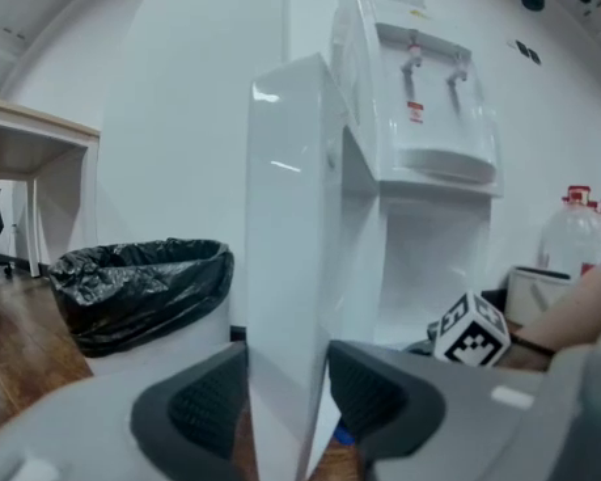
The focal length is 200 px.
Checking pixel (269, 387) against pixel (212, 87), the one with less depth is pixel (269, 387).
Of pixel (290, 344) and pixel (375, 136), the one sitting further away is pixel (375, 136).
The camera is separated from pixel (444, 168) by 29.4 centimeters.
